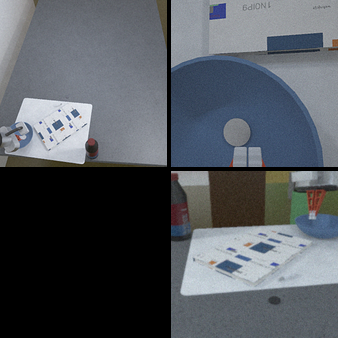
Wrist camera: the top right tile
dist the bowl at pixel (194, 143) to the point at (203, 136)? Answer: 1.1 cm.
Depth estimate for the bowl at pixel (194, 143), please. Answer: 13.3 cm.
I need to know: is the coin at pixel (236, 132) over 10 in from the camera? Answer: No.
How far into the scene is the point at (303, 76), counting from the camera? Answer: 13.3 cm.
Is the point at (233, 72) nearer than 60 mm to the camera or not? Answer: No.
